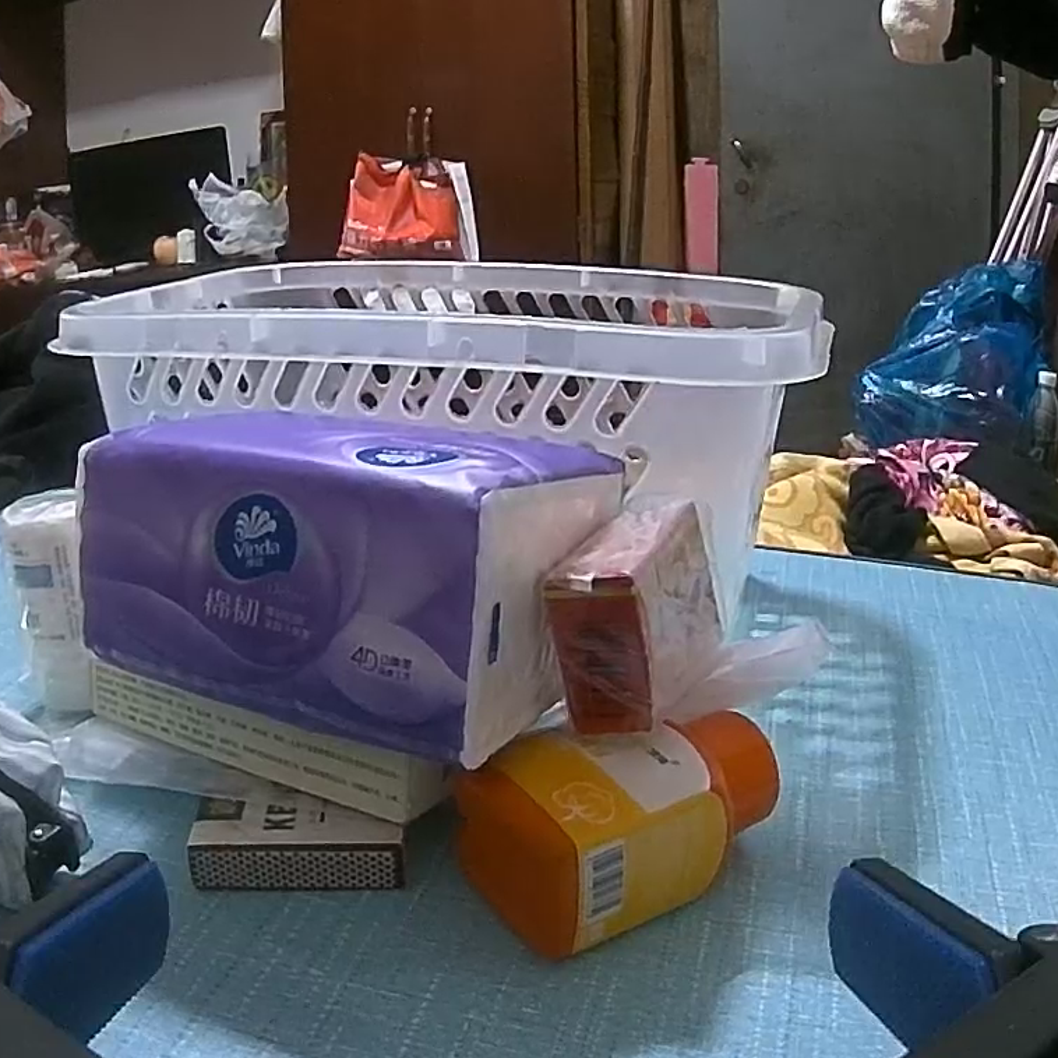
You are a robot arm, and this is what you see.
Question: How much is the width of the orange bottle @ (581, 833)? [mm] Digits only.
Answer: 47

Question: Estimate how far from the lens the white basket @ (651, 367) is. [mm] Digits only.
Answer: 298

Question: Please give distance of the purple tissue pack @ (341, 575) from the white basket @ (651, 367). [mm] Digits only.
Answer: 124

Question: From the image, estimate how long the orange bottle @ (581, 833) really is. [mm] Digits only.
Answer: 84

